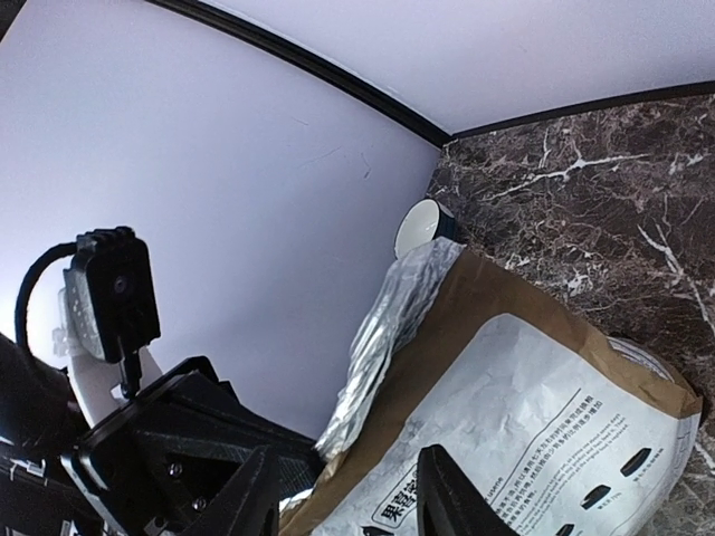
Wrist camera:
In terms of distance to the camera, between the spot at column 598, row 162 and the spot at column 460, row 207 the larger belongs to the spot at column 460, row 207.
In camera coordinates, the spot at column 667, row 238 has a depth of 28.3 cm.
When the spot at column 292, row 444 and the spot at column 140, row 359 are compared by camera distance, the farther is the spot at column 140, row 359.
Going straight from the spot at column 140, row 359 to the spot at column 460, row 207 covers 56.1 cm.
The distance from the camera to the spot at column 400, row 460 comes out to 14.0 cm.
